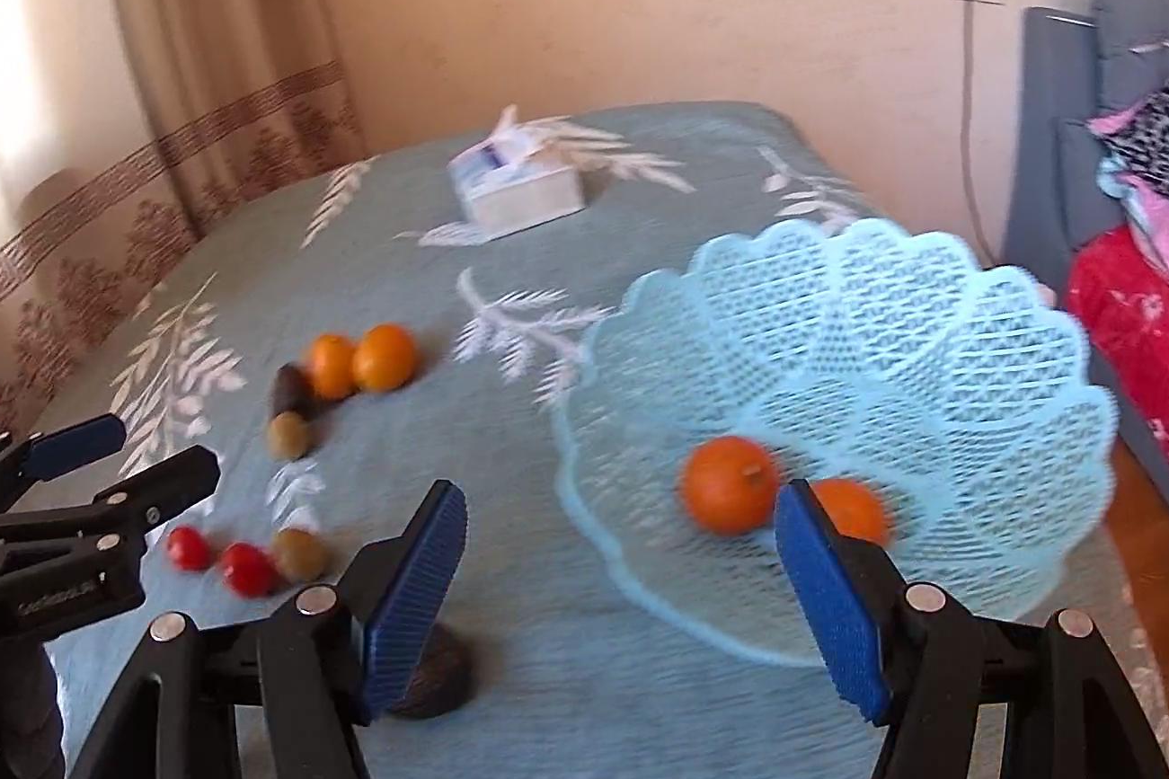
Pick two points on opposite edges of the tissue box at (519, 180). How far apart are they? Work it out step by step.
Real span ≈ 9.4 cm
Edge pixels: (459, 200), (569, 164)
Apparent span = √((569 − 459)² + (200 − 164)²) = 116 px
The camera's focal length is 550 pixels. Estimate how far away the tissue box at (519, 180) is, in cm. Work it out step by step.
Depth = focal length × real span / apparent span = 550 × 9.4 / 116 = 44.6 cm
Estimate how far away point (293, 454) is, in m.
0.274
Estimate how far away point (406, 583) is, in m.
0.079
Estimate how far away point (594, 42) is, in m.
1.066
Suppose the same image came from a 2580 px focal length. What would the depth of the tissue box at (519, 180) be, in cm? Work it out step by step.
Depth = focal length × real span / apparent span = 2580 × 9.4 / 116 = 209.1 cm
